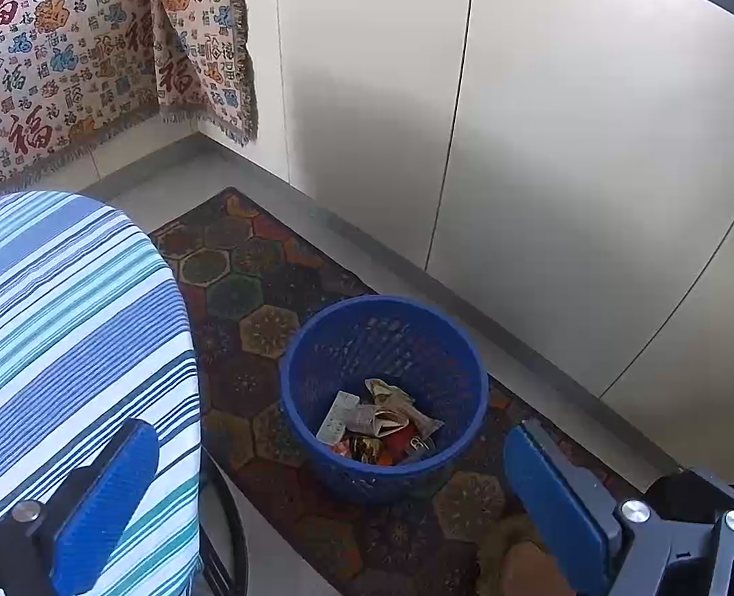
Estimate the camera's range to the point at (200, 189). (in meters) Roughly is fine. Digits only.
1.12
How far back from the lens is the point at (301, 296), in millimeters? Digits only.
887
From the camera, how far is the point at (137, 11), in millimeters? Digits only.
753
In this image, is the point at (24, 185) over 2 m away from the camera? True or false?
false
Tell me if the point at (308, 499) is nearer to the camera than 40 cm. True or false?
false
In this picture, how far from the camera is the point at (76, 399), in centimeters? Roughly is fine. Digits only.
23
